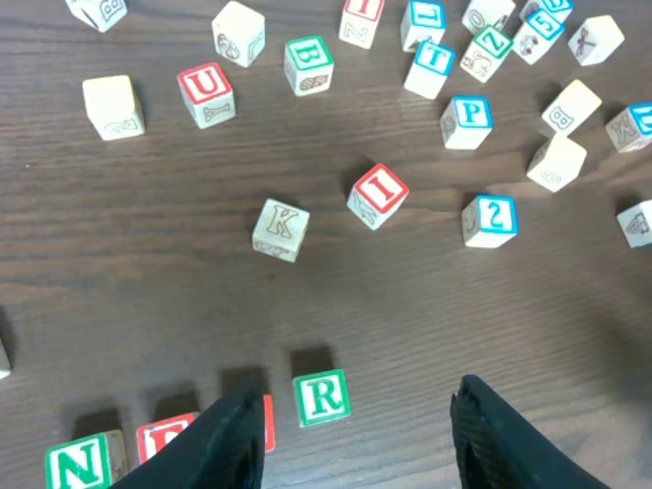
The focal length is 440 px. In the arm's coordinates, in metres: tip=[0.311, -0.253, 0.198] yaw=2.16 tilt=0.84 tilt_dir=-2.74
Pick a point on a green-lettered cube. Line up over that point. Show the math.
Green-lettered cube: at (321, 387)
Going straight down, the gripper lands at: (288, 407)
Error right in the image ≈ 0.016 m
Error up in the image ≈ 0.011 m
Image right, in the arm's axes = (cos(yaw), sin(yaw)) = (cos(2.16), sin(2.16)) = (-0.556, 0.831)
Image up, in the arm's axes = (-sin(yaw), cos(yaw)) = (-0.831, -0.556)
Move = error right * image right + error up * image up = 0.016 * (-0.556, 0.831) + 0.011 * (-0.831, -0.556) = (-0.018, 0.007) m
Goal = tip + move = (0.311, -0.253) + (-0.018, 0.007) = (0.293, -0.246) m
Distance to move = sqrt((-0.018)^2 + 0.007^2) = 0.019 m
Lined up before moving (within 0.02 m)? 0.019 < 0.02, so yes
